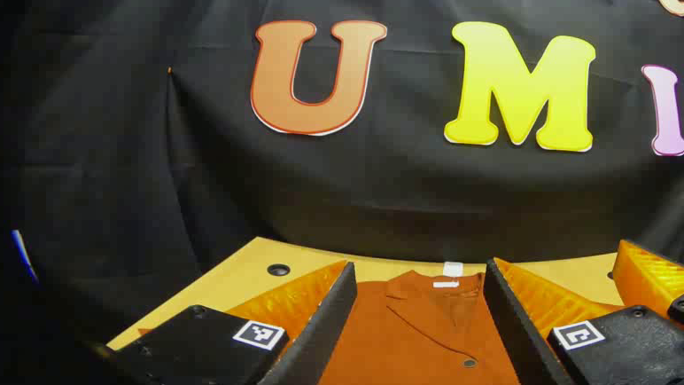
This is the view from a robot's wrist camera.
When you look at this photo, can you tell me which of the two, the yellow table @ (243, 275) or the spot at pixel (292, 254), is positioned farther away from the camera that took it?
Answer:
The spot at pixel (292, 254)
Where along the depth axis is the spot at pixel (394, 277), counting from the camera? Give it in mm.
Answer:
About 600 mm
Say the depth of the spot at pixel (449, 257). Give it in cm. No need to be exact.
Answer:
About 62 cm
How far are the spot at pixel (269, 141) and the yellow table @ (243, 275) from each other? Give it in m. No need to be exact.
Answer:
About 0.34 m
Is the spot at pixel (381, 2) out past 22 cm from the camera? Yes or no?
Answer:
Yes
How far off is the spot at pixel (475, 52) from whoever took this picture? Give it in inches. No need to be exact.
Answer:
About 18 in
